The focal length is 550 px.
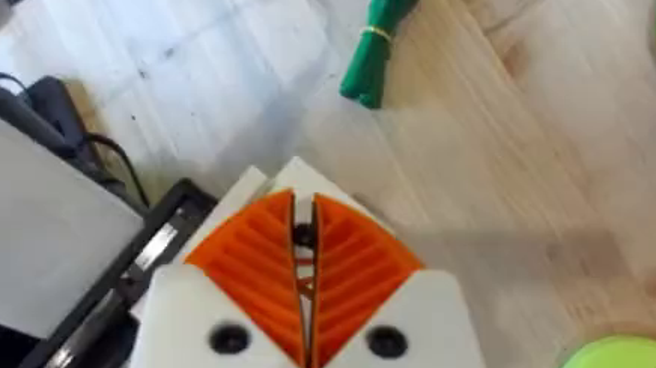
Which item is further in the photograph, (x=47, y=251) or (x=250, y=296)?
(x=47, y=251)

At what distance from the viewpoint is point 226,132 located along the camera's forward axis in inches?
15.87

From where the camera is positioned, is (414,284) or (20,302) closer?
(414,284)

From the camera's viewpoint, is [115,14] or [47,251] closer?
[47,251]

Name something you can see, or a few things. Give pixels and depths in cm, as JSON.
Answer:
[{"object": "green vegetable", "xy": [378, 30], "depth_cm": 37.5}]

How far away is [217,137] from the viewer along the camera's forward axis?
404 millimetres

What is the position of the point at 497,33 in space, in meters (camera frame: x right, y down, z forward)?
(0.113, -0.101, 0.381)

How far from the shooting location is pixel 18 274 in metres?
0.17

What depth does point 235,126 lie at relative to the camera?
403 millimetres

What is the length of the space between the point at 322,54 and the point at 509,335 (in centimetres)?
23.0

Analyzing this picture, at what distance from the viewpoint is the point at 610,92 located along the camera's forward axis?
1.205ft

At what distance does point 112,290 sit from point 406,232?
224mm

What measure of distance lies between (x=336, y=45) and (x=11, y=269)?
0.28 meters

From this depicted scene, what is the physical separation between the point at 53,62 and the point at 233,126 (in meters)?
0.16

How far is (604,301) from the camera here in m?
0.36

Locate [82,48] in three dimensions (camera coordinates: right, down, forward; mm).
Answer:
(-195, -107, 427)

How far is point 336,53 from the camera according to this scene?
396mm

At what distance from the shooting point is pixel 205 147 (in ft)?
1.33
